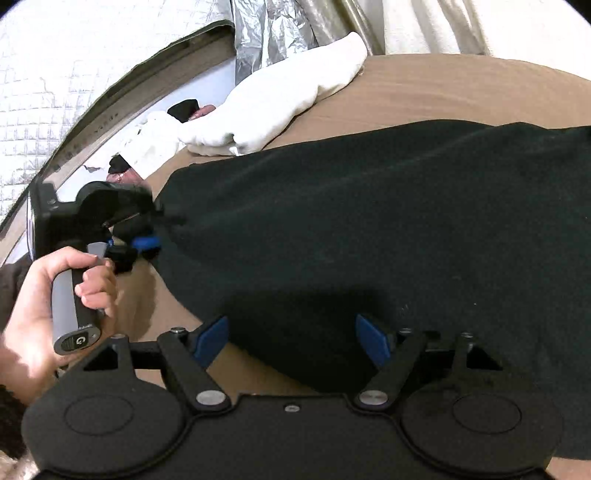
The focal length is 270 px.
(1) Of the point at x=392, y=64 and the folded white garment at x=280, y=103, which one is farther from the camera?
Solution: the point at x=392, y=64
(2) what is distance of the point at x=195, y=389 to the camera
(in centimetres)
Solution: 6 centimeters
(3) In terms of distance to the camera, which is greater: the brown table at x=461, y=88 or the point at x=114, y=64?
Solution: the point at x=114, y=64
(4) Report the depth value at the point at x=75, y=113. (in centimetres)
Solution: 63 centimeters
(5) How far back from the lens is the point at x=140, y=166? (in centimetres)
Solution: 66 centimeters
